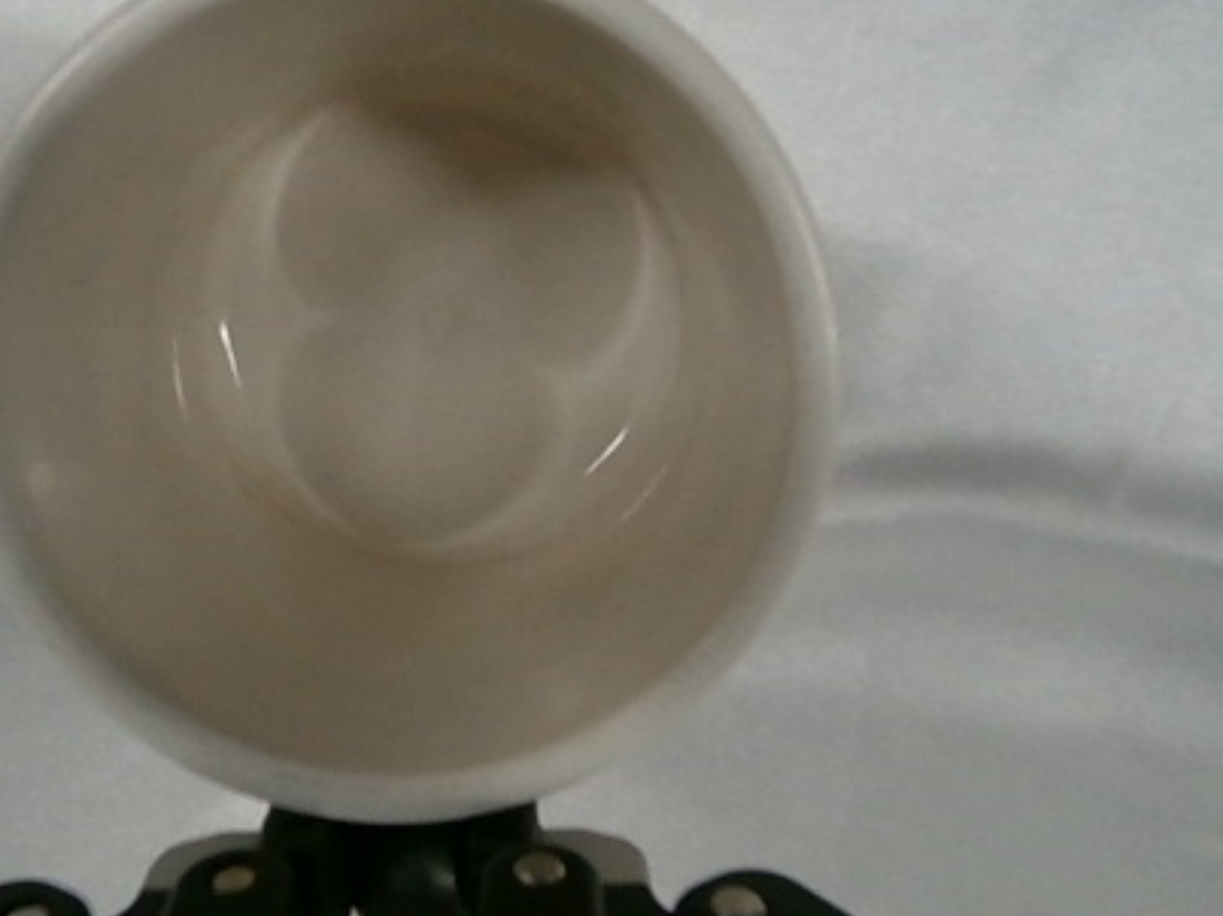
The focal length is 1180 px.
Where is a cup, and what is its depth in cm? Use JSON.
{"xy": [396, 341], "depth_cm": 19.7}
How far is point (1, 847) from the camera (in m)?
0.25
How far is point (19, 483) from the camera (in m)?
0.14
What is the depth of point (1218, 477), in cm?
24.5
